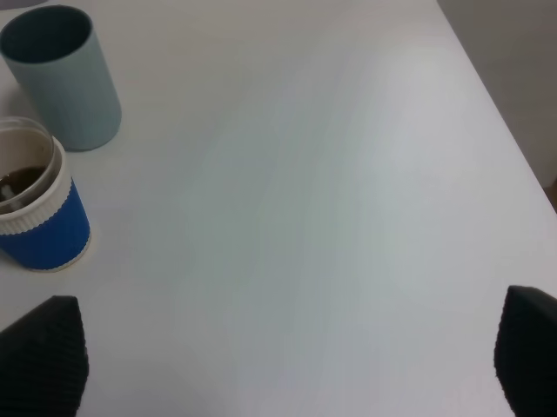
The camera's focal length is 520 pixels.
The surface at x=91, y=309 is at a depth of 14 in.
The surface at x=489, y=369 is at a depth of 13 in.
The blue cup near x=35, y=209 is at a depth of 13 in.
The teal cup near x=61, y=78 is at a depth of 15 in.
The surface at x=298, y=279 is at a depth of 15 in.
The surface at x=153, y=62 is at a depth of 21 in.
